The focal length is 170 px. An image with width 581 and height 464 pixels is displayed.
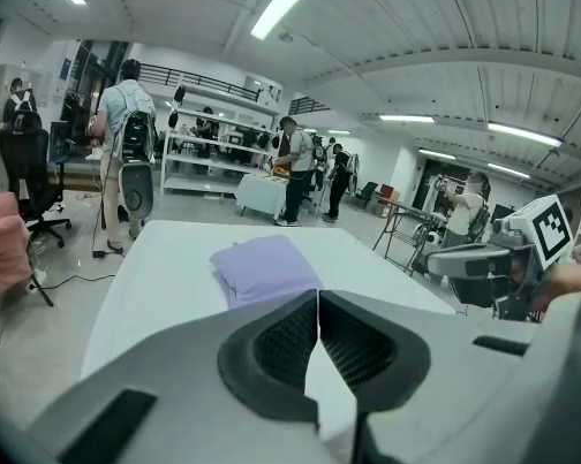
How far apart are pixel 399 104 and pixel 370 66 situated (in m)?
1.466

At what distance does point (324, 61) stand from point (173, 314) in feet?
12.166

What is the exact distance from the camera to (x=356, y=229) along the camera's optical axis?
334.5 centimetres

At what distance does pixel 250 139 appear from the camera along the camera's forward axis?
3.031 m

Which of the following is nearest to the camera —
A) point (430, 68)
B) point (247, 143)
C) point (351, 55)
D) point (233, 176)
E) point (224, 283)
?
point (224, 283)

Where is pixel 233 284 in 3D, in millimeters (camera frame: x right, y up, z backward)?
(-116, -108, -349)

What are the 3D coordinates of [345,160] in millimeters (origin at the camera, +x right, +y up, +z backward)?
(1069, 1407, -3121)

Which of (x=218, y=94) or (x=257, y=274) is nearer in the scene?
(x=257, y=274)

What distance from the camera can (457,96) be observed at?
1482 millimetres

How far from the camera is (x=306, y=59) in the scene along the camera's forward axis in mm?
2214

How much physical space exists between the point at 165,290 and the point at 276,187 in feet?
7.287

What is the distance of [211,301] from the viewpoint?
31.7cm

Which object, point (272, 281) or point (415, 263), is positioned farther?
point (415, 263)

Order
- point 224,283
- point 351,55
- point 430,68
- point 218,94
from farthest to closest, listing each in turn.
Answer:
point 218,94 → point 351,55 → point 430,68 → point 224,283

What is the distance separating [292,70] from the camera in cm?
275.7

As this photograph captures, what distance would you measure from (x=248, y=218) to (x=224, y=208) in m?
0.456

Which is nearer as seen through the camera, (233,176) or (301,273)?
(301,273)

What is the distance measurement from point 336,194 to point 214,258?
325.5cm

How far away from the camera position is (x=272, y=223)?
2.708m

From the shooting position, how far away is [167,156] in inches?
94.75

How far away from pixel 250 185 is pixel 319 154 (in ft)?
3.531

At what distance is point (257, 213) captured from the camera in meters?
2.919

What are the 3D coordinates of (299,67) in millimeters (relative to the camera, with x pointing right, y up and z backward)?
(71, 3260, -2559)
